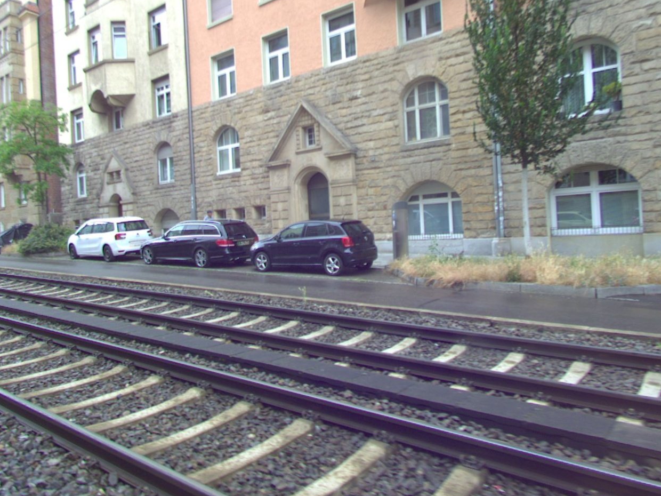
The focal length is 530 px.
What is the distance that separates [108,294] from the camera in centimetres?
1151

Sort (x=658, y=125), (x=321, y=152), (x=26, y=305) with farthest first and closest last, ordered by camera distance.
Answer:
(x=321, y=152) > (x=658, y=125) > (x=26, y=305)

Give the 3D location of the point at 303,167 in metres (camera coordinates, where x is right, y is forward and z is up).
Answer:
(-1.04, 19.86, 2.95)

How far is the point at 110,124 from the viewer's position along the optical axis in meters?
28.2

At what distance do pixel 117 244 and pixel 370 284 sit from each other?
1134 cm

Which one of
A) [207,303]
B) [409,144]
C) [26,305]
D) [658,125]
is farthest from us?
[409,144]

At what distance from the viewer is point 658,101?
13.3 metres

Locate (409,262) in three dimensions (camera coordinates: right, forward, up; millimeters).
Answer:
(2028, 14026, -341)

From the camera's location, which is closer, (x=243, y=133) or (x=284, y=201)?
(x=284, y=201)

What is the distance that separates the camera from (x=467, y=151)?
53.1 ft

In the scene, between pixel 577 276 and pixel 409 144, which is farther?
pixel 409 144

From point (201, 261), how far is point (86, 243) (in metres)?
6.94

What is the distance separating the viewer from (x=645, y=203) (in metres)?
13.6

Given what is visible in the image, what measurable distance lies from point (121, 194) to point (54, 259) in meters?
5.02

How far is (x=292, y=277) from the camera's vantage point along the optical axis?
1437cm

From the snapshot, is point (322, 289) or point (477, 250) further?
point (477, 250)

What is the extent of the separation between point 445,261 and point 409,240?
4.78 feet

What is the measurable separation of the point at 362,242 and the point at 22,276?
34.0ft

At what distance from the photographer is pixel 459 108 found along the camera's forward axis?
639 inches

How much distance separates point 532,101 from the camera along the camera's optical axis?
38.6 ft

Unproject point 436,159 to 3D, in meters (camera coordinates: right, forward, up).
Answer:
(3.27, 16.75, 2.68)

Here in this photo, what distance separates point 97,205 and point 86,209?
4.08 feet

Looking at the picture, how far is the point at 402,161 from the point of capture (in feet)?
57.4
